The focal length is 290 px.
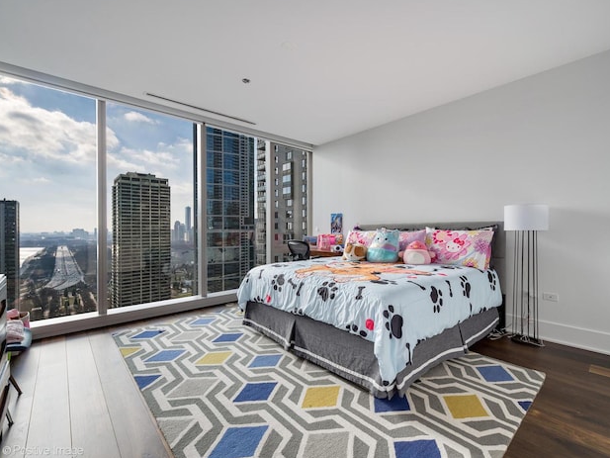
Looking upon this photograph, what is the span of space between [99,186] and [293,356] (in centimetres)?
292

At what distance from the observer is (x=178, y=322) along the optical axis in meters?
3.36

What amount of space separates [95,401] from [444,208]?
12.8 feet

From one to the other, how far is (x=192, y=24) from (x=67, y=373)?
2858mm

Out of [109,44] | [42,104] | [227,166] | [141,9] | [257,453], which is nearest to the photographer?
[257,453]

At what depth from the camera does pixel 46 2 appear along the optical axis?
6.66 ft

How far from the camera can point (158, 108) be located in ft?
12.1

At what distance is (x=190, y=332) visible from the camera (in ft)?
9.93

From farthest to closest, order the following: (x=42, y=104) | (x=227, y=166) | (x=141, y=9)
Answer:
(x=227, y=166)
(x=42, y=104)
(x=141, y=9)

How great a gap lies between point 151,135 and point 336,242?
10.2 ft

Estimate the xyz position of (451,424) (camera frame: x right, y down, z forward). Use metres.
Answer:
(0.82, 1.10, 1.59)

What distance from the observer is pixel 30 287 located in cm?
302

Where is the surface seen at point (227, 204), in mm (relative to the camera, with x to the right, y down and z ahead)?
(-1205, -383, 4493)

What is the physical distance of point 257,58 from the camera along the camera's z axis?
106 inches

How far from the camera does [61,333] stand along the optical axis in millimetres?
3014

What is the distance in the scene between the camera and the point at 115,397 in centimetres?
188

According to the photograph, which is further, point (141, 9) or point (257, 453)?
point (141, 9)

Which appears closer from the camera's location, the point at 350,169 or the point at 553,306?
the point at 553,306

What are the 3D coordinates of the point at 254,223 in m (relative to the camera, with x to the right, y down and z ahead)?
(-0.86, -0.10, 4.88)

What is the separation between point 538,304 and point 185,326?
12.4 ft

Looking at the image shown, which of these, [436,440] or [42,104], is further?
[42,104]

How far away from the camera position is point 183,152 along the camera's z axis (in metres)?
4.09

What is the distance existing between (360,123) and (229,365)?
3678 mm
